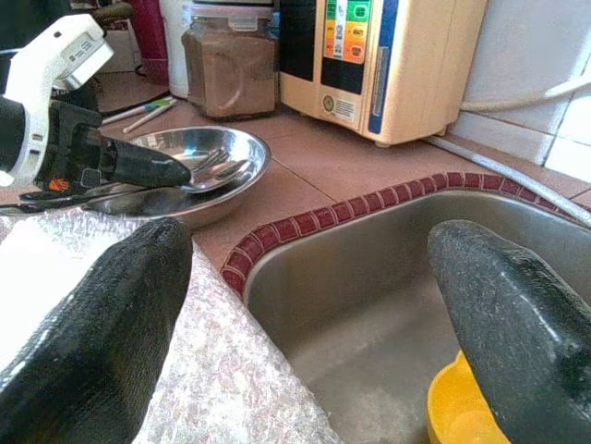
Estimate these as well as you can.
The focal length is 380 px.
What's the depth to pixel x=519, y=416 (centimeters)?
about 6.5 cm

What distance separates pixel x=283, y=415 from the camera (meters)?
about 0.131 m

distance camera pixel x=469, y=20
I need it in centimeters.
about 39.0 cm

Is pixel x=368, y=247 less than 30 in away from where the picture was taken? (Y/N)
Y

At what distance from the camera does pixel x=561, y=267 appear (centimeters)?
about 33.7 cm

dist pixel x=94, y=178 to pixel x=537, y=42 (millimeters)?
about 450 mm

